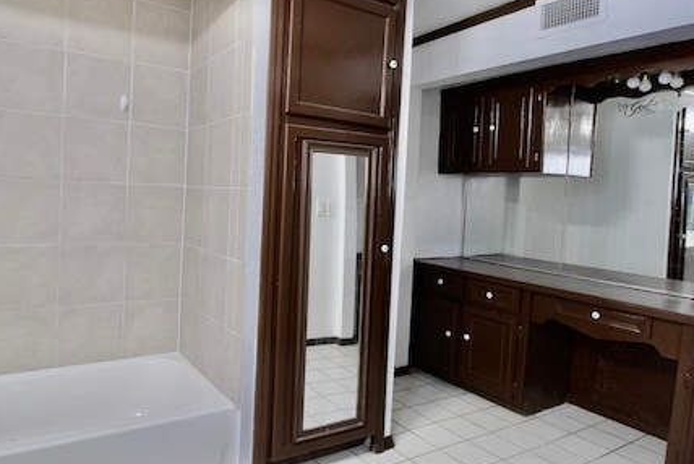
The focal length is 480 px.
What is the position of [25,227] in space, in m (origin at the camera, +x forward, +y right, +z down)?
(2.04, -1.51, -0.02)

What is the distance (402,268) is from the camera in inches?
135

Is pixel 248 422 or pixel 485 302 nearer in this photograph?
pixel 248 422

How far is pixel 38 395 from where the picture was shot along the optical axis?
205 centimetres

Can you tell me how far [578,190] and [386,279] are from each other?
5.63 feet

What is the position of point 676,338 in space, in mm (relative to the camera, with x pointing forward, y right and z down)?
(2416, 1468, 476)

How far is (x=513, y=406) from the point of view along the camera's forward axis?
302 cm

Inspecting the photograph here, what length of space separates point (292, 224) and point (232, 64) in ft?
2.54

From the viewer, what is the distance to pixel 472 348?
3201 millimetres

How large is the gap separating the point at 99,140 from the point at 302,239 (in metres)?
1.15

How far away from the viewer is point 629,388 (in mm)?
3017

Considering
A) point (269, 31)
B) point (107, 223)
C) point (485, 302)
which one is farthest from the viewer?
point (485, 302)

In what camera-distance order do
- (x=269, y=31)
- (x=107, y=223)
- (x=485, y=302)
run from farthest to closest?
(x=485, y=302)
(x=107, y=223)
(x=269, y=31)

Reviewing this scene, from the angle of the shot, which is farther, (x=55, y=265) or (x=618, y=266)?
(x=618, y=266)

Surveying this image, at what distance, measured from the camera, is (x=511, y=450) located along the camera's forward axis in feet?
8.45

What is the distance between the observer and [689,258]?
2.95 meters

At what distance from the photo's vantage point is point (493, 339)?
3.08 m

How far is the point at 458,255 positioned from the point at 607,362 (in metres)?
1.13

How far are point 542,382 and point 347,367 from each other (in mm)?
1398

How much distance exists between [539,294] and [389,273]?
38.9 inches

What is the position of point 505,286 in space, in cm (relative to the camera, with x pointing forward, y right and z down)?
(301, 92, 32)

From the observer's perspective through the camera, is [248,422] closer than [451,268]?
Yes

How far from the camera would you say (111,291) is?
2.32m
